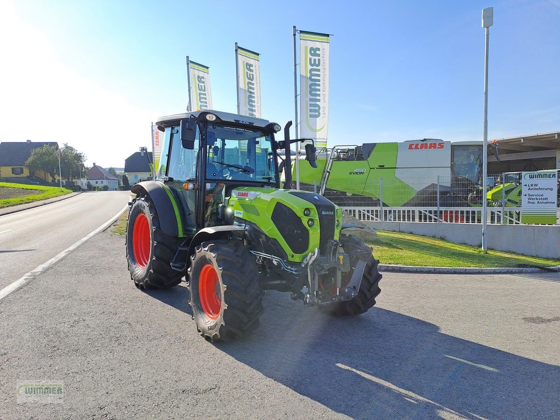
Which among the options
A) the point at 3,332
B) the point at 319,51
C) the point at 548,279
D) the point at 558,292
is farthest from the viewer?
the point at 319,51

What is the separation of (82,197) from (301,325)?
1685 inches

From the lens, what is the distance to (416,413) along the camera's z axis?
2.98m

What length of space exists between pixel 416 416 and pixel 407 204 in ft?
39.9

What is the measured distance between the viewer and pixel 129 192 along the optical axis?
57.0 meters

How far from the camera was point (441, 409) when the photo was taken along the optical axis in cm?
305

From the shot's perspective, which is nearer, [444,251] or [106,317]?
[106,317]

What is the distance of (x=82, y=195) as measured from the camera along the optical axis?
4612cm

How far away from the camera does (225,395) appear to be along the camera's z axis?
126 inches

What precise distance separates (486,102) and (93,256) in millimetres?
10477

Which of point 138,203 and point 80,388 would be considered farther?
point 138,203

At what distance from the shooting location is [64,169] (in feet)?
221

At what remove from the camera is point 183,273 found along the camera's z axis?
571 centimetres

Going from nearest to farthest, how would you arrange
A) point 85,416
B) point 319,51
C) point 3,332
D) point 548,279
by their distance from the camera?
point 85,416, point 3,332, point 548,279, point 319,51

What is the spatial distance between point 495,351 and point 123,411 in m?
3.62

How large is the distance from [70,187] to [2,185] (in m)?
24.8

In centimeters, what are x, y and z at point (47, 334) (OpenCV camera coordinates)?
(-250, 134, 430)

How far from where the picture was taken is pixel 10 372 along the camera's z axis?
135 inches

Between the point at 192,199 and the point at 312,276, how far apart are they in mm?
2260

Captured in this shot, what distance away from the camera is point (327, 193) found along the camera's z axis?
15.6m

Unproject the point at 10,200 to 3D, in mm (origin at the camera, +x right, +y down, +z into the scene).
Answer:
(-18696, -630, 27750)

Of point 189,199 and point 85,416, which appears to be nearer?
point 85,416

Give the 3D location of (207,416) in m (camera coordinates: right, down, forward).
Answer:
(-0.52, 1.49, 2.89)
